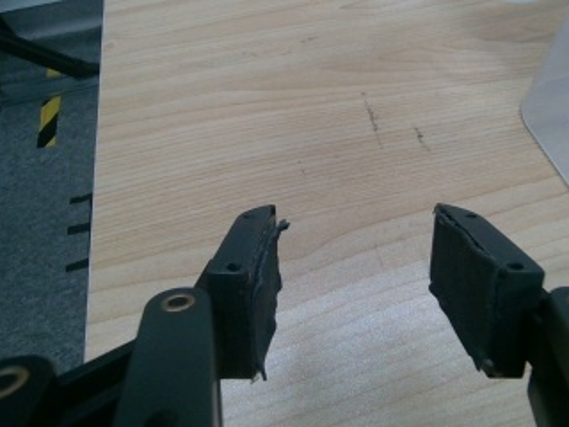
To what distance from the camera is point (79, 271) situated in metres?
0.849

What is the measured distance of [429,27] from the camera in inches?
9.29

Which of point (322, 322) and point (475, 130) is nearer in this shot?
point (322, 322)

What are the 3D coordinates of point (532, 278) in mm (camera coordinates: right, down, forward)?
(46, 12, 68)

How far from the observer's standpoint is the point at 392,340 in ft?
0.492

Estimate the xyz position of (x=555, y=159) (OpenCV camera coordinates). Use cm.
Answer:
(13.2, -2.6, 17.6)

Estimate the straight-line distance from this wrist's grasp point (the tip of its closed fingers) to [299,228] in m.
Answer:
0.071

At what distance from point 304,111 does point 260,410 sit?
0.149 m

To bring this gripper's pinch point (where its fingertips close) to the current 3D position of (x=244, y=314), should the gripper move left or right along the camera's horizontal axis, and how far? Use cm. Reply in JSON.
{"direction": "left", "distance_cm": 2.6}

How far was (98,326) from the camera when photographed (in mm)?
170

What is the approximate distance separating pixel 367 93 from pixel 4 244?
3.193 feet

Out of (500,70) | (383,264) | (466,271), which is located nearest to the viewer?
(466,271)

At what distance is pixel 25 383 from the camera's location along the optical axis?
55 millimetres

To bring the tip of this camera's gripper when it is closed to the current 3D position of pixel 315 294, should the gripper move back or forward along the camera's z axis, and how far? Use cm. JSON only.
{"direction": "forward", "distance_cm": 5.3}

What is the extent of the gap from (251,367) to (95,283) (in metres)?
0.128

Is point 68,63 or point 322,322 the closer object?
point 322,322

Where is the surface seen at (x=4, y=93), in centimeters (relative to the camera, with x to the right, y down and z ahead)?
(-79.6, -34.3, 116.1)

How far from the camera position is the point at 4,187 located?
0.992 m

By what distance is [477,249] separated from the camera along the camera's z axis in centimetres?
7.7

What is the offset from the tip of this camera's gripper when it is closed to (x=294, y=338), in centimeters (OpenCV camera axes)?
(-1.5, 4.9, 4.6)

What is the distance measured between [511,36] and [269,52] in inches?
5.88

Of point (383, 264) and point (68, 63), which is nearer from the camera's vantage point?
point (383, 264)

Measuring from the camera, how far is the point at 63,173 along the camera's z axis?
0.988 meters

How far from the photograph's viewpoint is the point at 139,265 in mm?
182

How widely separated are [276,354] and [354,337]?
32mm

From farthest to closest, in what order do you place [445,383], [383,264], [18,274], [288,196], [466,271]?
[18,274], [288,196], [383,264], [445,383], [466,271]

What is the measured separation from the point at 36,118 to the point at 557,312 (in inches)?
50.95
